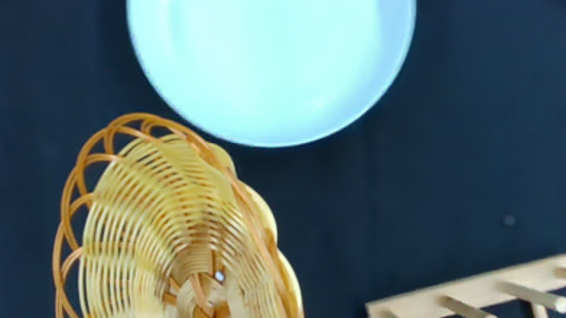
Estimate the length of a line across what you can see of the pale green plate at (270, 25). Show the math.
Physical size: about 19.7 cm
Opposite edges: (130, 35), (412, 35)
Apparent size = 412 - 130 = 282 px
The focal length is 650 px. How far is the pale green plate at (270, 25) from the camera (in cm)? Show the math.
Distance = focal length * physical size / apparent size = 650 * 19.7 / 282 = 45.4 cm
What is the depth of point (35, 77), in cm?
47.3
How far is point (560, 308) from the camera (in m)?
0.395
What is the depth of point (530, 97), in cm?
49.5
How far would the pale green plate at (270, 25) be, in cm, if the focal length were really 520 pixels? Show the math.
Distance = focal length * physical size / apparent size = 520 * 19.7 / 282 = 36.3 cm
